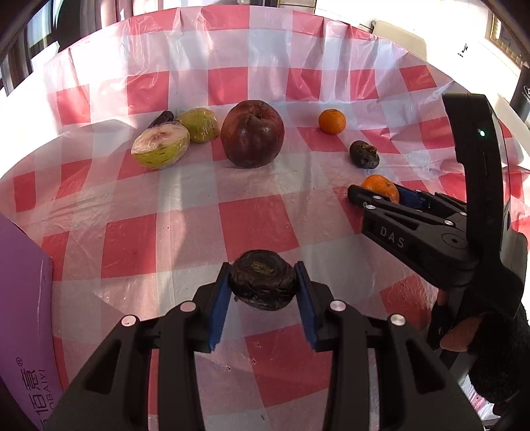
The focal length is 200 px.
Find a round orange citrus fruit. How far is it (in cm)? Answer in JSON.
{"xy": [332, 120], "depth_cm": 23.8}
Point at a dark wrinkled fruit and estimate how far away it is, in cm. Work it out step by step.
Pixel: (262, 278)
Opposite edges: (236, 259), (290, 300)
Apparent size = √((290 − 236)² + (300 − 259)²) = 68 px
True size ≈ 3.6 cm
Distance = focal length × true size / apparent size = 200 × 3.6 / 68 = 10.6 cm
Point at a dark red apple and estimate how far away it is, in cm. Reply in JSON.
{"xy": [252, 130], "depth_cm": 16.4}
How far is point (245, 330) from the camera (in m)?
0.122
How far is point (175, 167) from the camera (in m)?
0.196
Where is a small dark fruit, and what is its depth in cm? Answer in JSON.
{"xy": [166, 115], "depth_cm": 20.2}
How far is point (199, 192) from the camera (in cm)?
18.1
